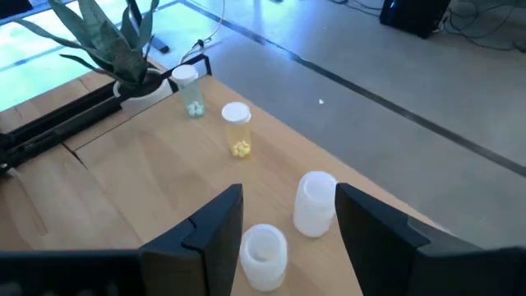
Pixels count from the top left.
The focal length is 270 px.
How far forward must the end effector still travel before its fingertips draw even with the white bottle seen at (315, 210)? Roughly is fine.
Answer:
8 cm.
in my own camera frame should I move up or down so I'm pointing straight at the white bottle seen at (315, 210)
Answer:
Down.
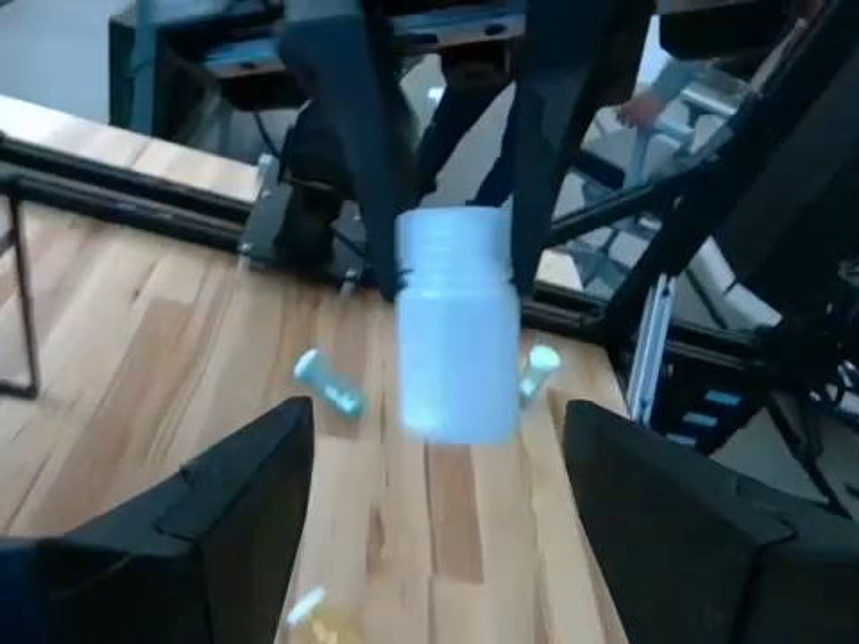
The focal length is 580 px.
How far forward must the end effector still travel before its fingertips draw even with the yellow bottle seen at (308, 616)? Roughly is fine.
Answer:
17 cm.
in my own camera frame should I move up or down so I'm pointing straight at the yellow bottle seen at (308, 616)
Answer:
Down.
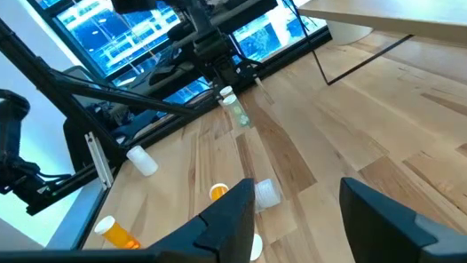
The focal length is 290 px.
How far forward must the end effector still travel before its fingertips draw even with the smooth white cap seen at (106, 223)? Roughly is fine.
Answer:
22 cm.
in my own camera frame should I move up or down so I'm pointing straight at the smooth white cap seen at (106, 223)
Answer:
Down.
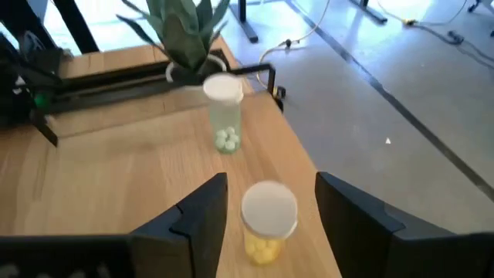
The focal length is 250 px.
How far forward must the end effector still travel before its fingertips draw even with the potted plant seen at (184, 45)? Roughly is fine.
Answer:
25 cm.
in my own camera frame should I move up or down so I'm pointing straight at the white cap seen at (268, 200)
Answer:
Down.
